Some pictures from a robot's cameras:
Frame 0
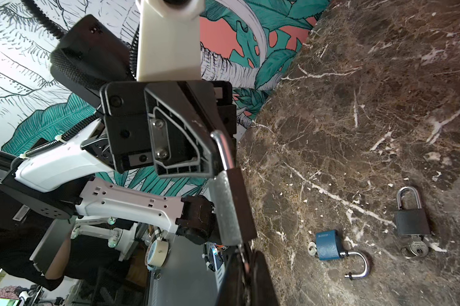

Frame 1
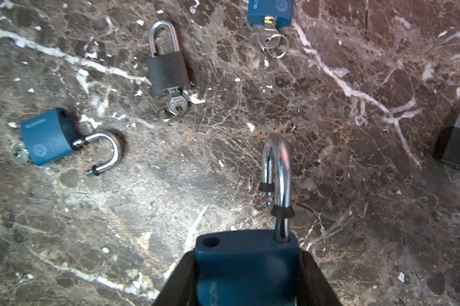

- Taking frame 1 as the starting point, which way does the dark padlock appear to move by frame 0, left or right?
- right
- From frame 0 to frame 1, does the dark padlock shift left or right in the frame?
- left
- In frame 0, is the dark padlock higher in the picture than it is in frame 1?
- no
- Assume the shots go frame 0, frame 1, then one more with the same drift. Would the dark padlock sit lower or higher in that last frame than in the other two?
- higher
